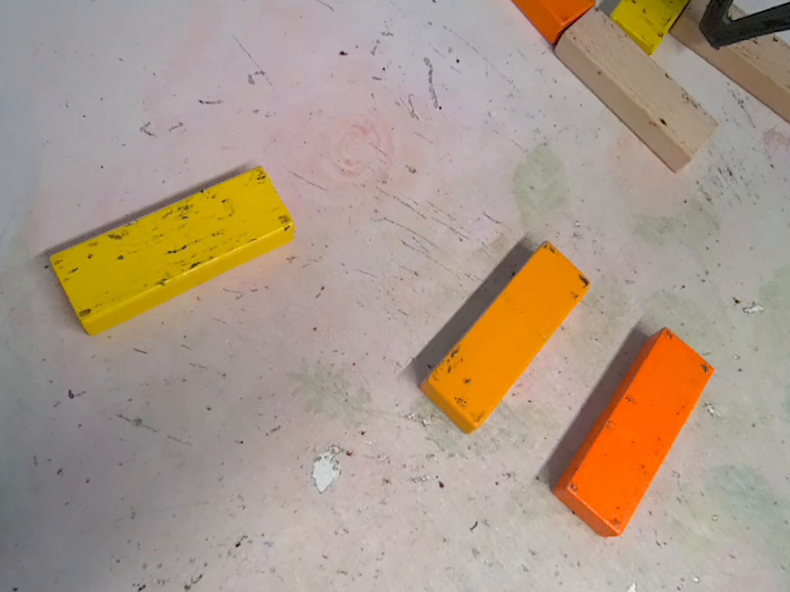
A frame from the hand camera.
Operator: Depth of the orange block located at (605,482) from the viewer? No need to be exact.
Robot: 26 centimeters
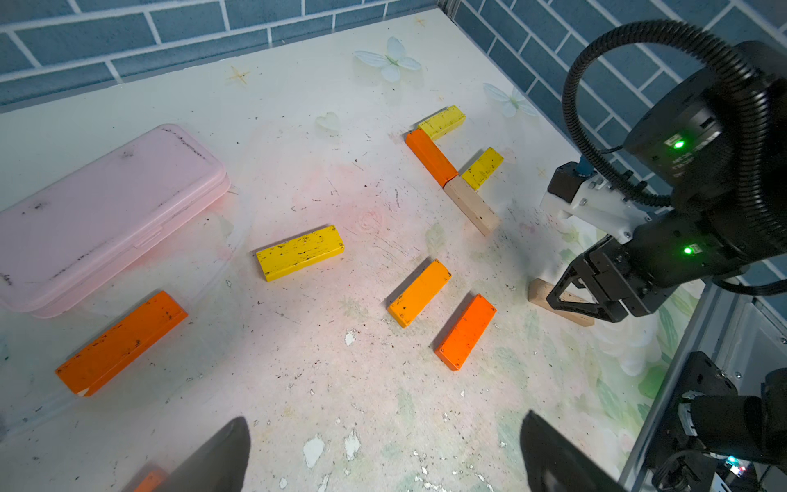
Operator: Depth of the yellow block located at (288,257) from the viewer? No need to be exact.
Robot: 29 centimeters
